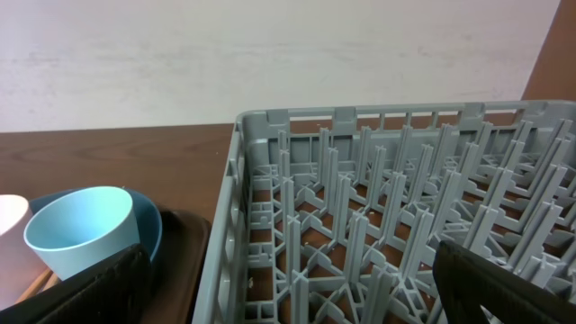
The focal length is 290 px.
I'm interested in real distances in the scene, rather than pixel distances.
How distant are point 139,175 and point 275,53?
32.4cm

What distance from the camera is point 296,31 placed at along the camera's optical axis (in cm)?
53.5

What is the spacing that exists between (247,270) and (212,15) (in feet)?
1.444

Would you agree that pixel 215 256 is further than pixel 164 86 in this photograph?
No

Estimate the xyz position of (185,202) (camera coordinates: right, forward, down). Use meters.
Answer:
(-0.134, 0.393, 0.057)

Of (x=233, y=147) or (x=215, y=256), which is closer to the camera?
(x=215, y=256)

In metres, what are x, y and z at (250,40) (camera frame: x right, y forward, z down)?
(-0.064, 0.538, -0.223)

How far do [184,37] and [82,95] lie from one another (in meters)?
0.240

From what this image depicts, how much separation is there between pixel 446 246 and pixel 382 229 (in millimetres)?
234

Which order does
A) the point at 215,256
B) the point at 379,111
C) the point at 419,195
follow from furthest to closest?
1. the point at 379,111
2. the point at 419,195
3. the point at 215,256

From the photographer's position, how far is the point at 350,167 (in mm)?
430

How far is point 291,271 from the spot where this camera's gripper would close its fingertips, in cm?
17.0

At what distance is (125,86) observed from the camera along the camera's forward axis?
22.31 inches

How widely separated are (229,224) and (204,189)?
20.4cm

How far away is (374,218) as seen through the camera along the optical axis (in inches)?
13.66

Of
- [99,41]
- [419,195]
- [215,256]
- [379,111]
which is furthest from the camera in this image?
[99,41]

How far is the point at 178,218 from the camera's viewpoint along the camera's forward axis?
0.355 metres

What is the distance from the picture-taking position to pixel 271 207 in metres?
0.353

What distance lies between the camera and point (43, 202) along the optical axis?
320 millimetres

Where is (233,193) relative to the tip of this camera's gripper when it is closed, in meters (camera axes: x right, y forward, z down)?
(-0.045, 0.163, -0.006)

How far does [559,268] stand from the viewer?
0.271m

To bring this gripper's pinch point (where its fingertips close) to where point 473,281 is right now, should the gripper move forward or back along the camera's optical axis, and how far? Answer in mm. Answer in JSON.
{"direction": "back", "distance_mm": 19}

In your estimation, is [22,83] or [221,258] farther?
[22,83]

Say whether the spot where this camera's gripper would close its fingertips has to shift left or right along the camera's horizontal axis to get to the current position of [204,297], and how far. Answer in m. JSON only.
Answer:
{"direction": "left", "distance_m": 0.044}

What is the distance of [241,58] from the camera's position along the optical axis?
21.79 inches

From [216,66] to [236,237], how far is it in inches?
16.22

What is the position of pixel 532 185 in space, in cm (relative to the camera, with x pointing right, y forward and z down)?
(32.2, 37.7, 3.3)
